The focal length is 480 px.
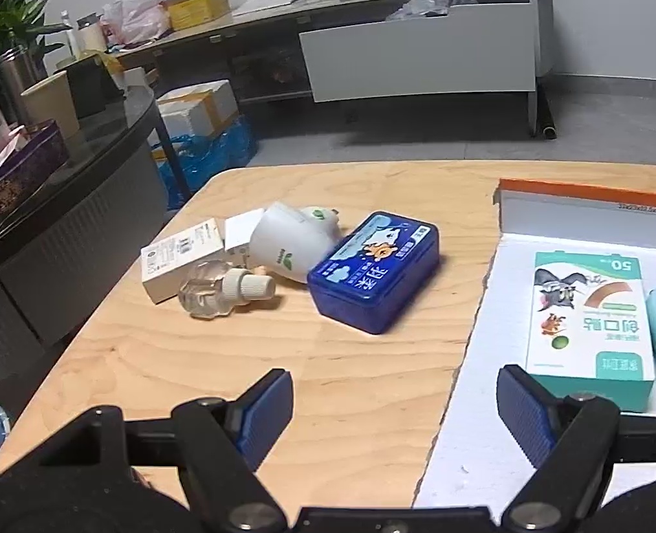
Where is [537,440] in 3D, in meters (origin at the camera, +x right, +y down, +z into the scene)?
(0.044, 0.038, 0.091)

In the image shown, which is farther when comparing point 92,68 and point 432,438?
point 92,68

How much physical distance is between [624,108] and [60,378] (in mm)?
1595

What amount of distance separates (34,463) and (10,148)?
0.619m

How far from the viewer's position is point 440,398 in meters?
0.259

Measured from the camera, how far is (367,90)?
119.1 centimetres

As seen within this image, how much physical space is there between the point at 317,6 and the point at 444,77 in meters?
0.421

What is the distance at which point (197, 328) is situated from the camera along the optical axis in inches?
13.98

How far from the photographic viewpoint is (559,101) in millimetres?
1379

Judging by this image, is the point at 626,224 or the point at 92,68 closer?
the point at 626,224

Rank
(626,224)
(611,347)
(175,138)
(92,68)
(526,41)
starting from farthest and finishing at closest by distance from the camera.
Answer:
(175,138), (526,41), (92,68), (626,224), (611,347)

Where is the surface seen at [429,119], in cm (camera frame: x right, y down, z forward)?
(30.8, -46.0, 143.7)

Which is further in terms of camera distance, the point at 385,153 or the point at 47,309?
the point at 385,153

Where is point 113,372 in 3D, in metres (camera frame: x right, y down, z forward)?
(-0.165, 0.079, 0.337)

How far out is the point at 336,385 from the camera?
0.285m

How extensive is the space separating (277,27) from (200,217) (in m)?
1.031

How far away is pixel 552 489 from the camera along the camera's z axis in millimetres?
59

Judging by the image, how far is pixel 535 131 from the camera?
1.221 m

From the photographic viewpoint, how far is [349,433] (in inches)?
10.08

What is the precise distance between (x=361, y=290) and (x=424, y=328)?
49 mm

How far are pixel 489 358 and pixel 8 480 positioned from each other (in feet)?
0.843

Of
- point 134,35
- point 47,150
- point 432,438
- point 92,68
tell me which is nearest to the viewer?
point 432,438

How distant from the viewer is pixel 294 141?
4.978 feet
